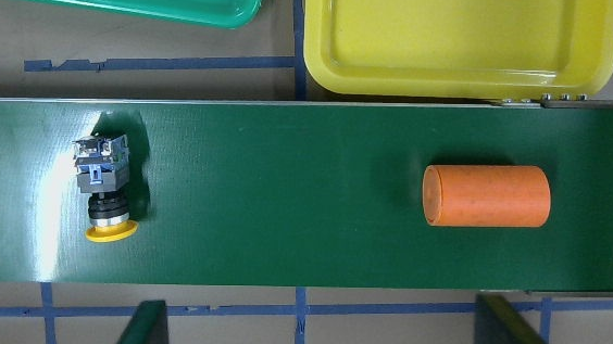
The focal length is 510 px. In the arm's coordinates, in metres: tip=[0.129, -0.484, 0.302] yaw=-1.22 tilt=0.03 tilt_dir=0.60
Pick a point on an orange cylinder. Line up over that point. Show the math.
Orange cylinder: at (463, 194)
Spot straight below the gripper: (299, 176)
Gap right in the picture ≈ 0.119 m
Gap up in the picture ≈ -0.010 m
Picture right, in the arm's axes = (cos(yaw), sin(yaw)) = (cos(-1.22), sin(-1.22)) = (0.344, -0.939)
Picture up, in the arm's axes = (-sin(yaw), cos(yaw)) = (0.939, 0.344)
Move = gap right × picture right + gap up × picture up = 0.119 × (0.344, -0.939) + (-0.010) × (0.939, 0.344) = (0.032, -0.115) m
Target = tip + move = (0.129, -0.484) + (0.032, -0.115) = (0.161, -0.599) m
Length of the move = √(0.032² + (-0.115)²) = 0.119 m
Lined up to begin with (within 0.02 m)? 0.119 ≥ 0.02, so no
